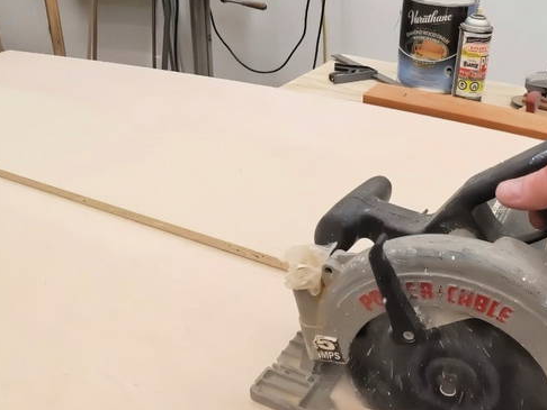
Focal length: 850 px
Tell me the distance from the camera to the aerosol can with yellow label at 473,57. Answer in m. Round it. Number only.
1.8
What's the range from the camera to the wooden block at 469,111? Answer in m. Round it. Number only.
1.7
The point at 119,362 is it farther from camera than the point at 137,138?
no
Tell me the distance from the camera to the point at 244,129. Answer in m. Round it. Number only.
1.6
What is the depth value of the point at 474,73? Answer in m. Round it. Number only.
1.8
